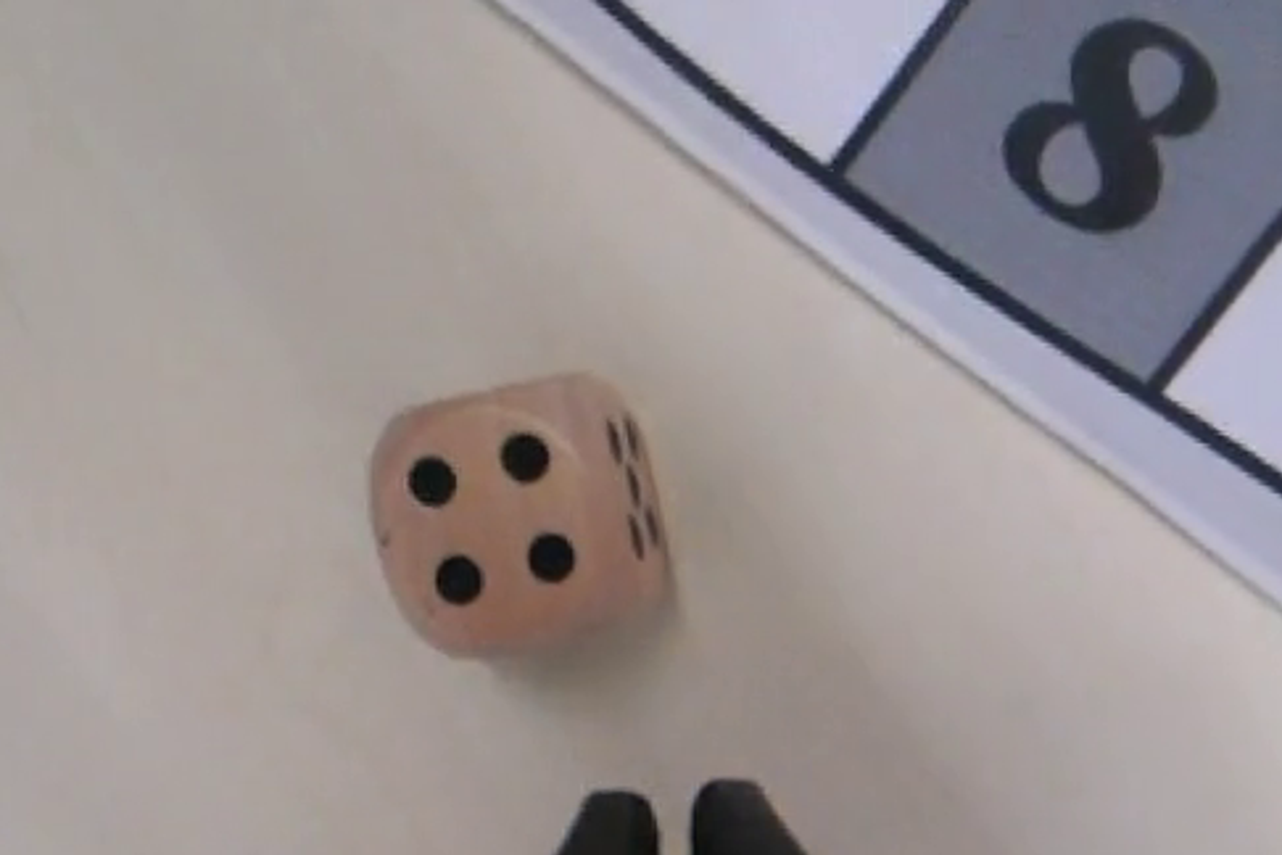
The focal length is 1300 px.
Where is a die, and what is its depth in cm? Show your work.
Pixel: (520, 515)
Edges: (379, 552), (657, 490)
Size in pixels = √((657 − 379)² + (552 − 490)²) = 285 px
True size ≈ 3.6 cm
Distance = focal length × true size / size in pixels = 1300 × 3.6 / 285 = 16.4 cm
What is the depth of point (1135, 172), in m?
0.155
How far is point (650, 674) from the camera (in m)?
0.174
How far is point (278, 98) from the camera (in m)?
0.172
